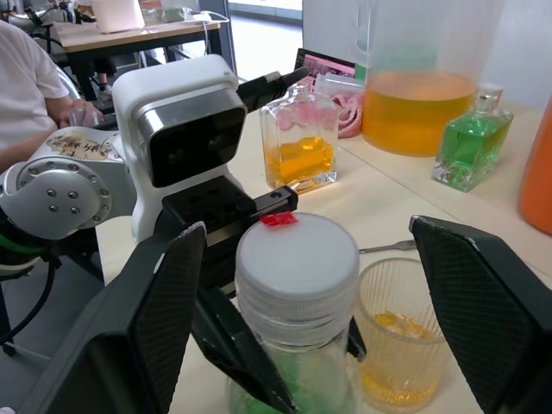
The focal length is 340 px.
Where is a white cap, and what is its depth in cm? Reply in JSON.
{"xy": [297, 267], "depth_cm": 9.9}
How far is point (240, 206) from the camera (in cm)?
15.3
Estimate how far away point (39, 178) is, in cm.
19.7
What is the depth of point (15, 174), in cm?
20.9
